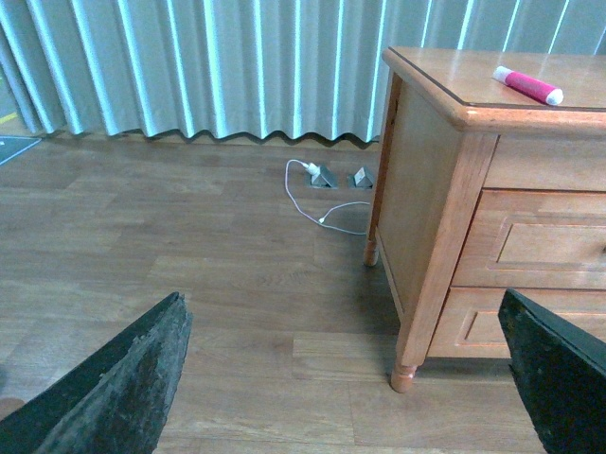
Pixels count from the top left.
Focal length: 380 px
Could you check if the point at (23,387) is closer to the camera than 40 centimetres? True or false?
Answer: False.
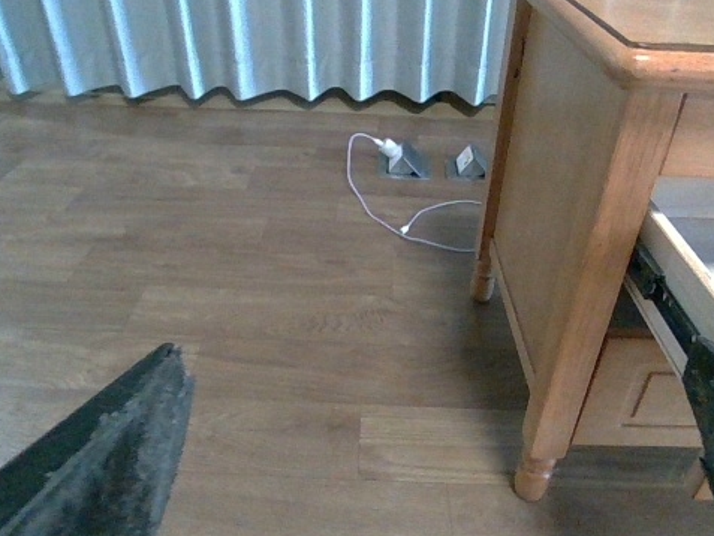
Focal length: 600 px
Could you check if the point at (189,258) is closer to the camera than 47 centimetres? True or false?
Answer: False.
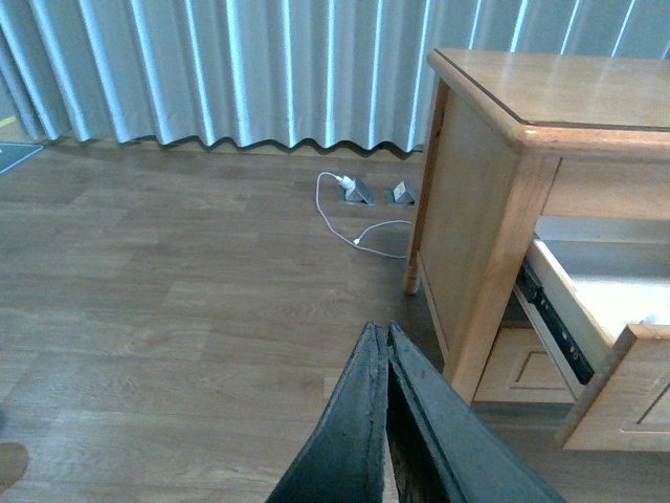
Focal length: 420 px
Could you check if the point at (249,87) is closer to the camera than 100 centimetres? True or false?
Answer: False.
